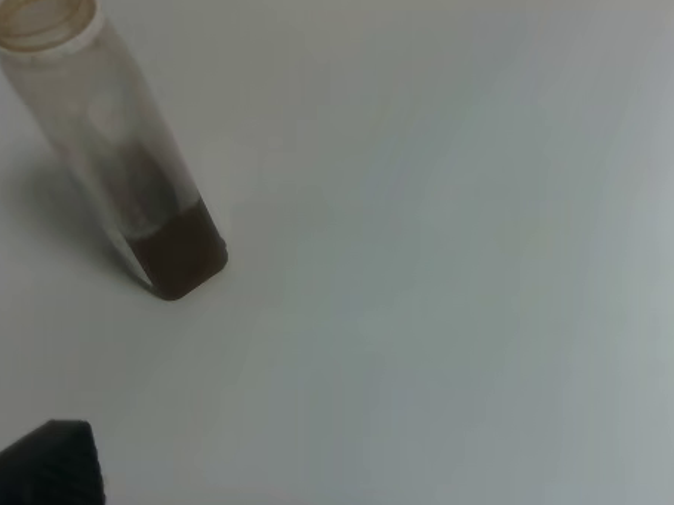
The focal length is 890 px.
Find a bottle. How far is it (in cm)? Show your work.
Position in the image: (74, 71)
Edges: (61, 154), (151, 97)
Apparent size = sqrt((151 - 61)^2 + (154 - 97)^2) = 107 px
Physical size ≈ 3.9 cm
Distance from the camera = focal length * physical size / apparent size = 890 * 3.9 / 107 = 32.4 cm
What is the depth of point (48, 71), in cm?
30.5
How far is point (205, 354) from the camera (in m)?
0.395
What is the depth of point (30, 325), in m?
0.411
